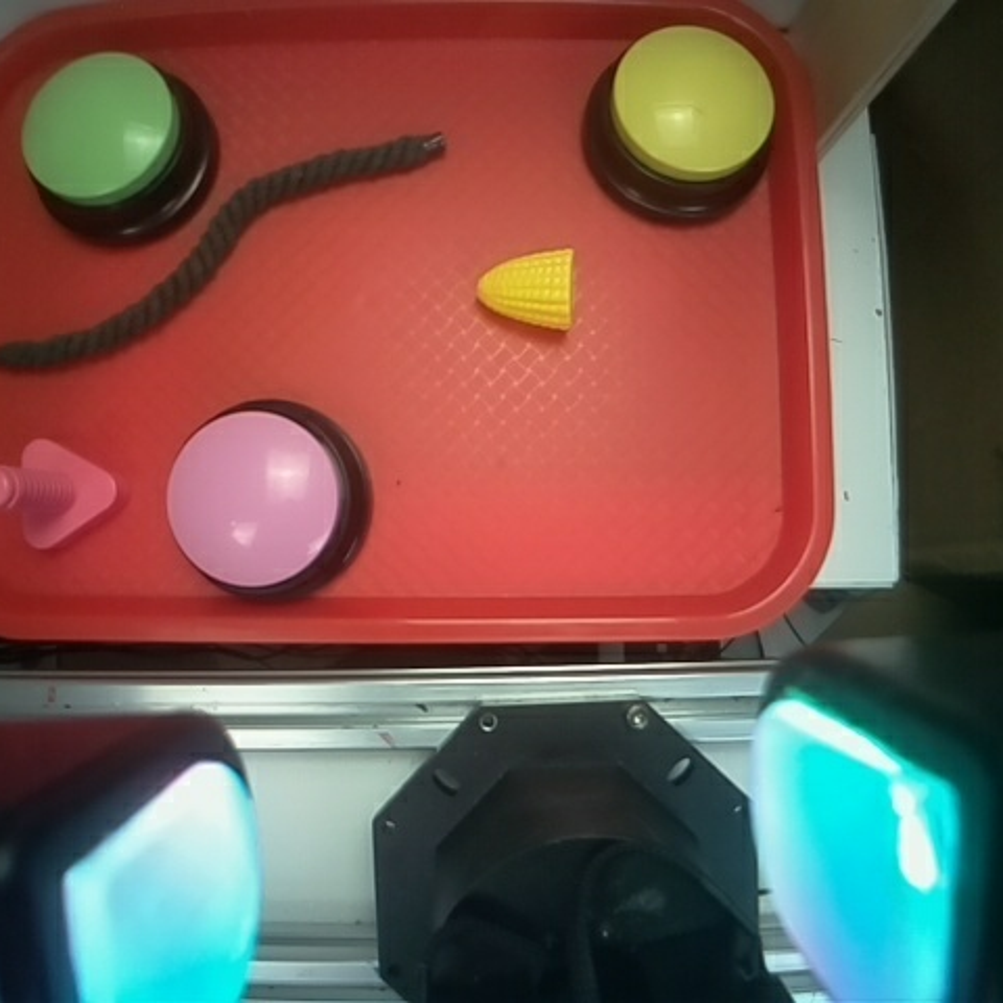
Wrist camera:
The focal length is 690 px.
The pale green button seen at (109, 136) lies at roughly 275 mm from the camera.
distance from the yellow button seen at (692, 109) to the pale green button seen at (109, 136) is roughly 246 mm
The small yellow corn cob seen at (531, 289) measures 28 mm across.
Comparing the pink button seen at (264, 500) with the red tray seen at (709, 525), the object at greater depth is the red tray.
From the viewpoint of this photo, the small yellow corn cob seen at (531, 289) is 288 mm away.
